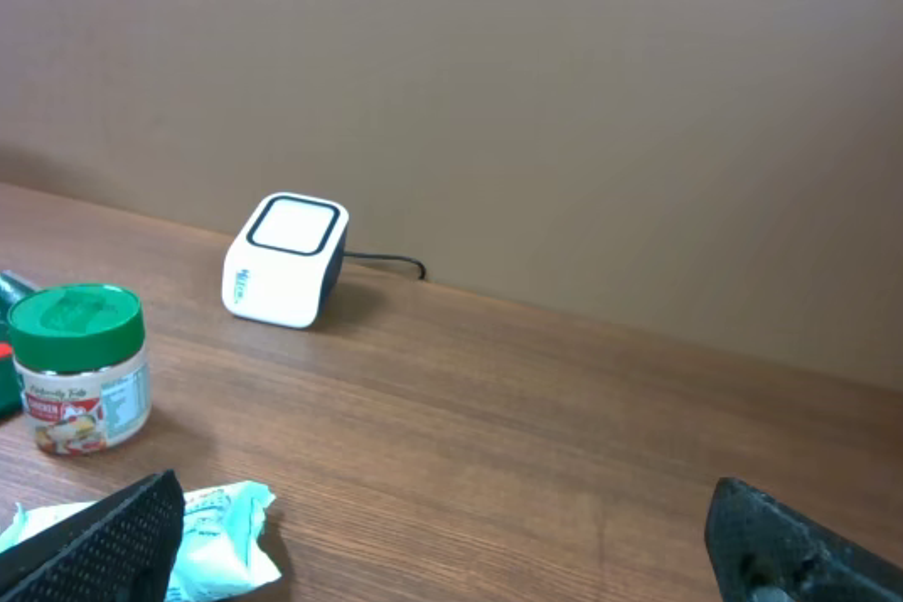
Which way does the white scanner travel if it's shoved inward, toward the photo's middle, right or left?

Right

For 'the gripper does not have the white scanner on its ___ side' to be accurate in the camera view, which word goes in the blank, right or left?

Right

